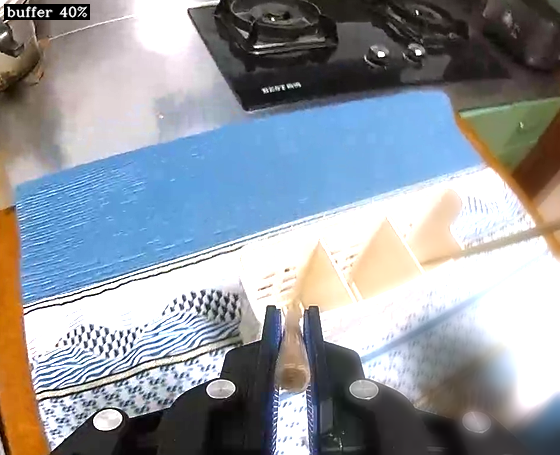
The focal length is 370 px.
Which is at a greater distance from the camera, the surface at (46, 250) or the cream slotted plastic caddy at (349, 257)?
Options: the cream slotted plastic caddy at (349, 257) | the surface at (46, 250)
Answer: the surface at (46, 250)
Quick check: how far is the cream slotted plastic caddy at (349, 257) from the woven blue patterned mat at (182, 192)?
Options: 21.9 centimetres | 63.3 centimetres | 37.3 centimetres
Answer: 21.9 centimetres
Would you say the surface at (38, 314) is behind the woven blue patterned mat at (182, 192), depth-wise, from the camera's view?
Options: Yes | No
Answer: No
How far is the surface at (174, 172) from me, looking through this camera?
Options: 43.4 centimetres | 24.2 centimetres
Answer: 43.4 centimetres
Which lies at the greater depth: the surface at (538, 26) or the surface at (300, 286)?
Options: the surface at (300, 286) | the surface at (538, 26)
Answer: the surface at (538, 26)
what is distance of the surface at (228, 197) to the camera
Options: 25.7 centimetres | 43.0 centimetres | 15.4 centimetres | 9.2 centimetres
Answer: 43.0 centimetres
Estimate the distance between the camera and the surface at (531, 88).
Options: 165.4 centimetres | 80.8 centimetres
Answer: 80.8 centimetres
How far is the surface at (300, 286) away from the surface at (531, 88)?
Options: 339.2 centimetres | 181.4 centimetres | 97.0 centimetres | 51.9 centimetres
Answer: 97.0 centimetres
